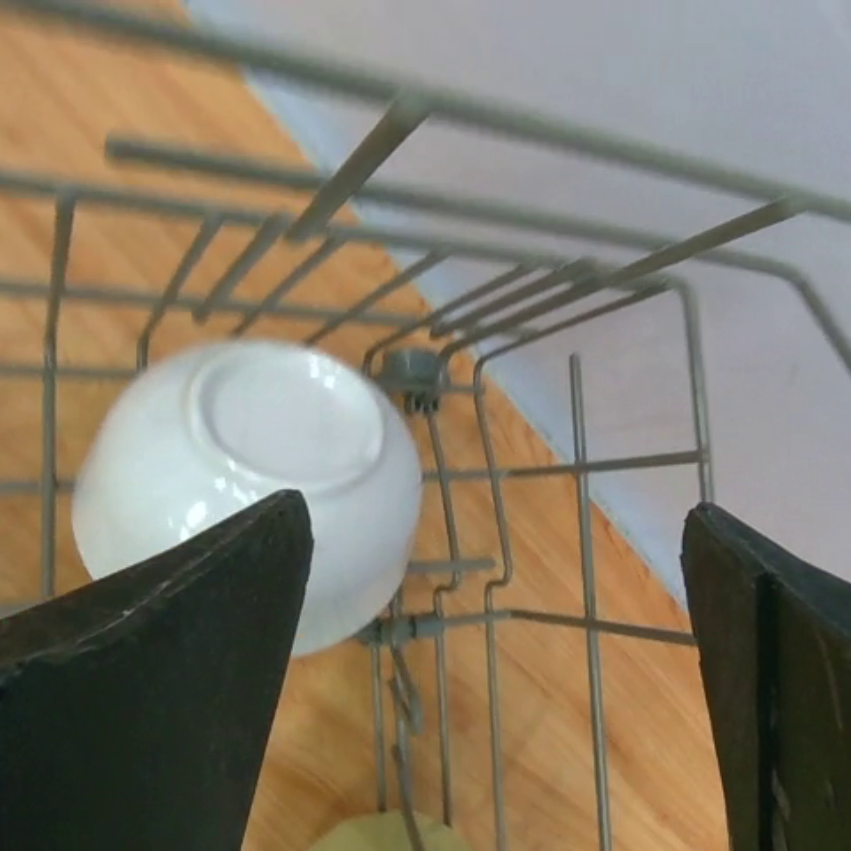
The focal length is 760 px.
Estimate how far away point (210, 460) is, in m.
0.196
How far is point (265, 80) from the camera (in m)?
0.349
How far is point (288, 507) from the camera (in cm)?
13.8
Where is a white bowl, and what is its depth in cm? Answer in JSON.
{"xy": [247, 421], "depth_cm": 20.7}
